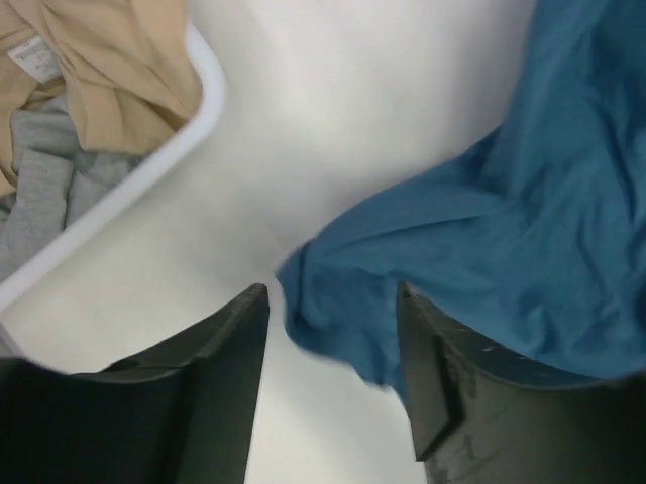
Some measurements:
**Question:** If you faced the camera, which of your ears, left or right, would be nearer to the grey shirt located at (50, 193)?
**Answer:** Right

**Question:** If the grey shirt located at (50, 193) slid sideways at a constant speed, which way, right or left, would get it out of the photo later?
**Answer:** Right

